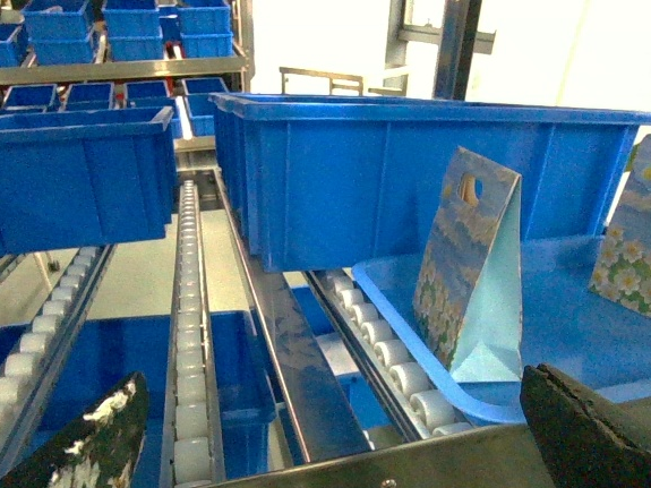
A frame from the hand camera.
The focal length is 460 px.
For the fingertips to be even with the rollers at [188, 340], the arm must advance 26.1 cm.
The lateral offset of the rollers at [188, 340] from the gripper fingertips is 11.1 cm to the left.
